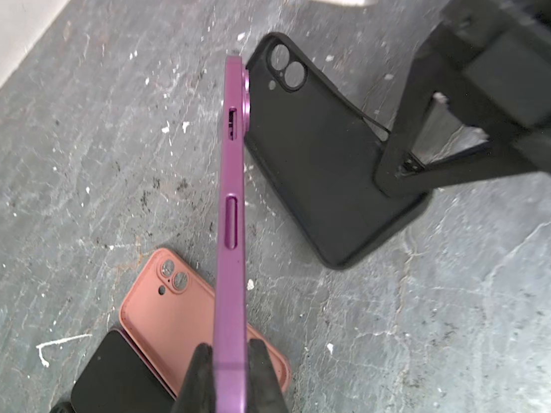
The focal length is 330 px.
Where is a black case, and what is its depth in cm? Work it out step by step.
Position in the image: (312, 142)
Edge pixels: (270, 182), (360, 111)
Size in pixels = √((360 - 270)² + (182 - 111)²) = 115 px
Physical size ≈ 7.2 cm
Depth = focal length × physical size / size in pixels = 330 × 7.2 / 115 = 20.7 cm
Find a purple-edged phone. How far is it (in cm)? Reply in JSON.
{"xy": [229, 358], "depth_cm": 7.2}
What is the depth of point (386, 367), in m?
0.218
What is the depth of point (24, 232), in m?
0.398
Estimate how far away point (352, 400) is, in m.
0.219
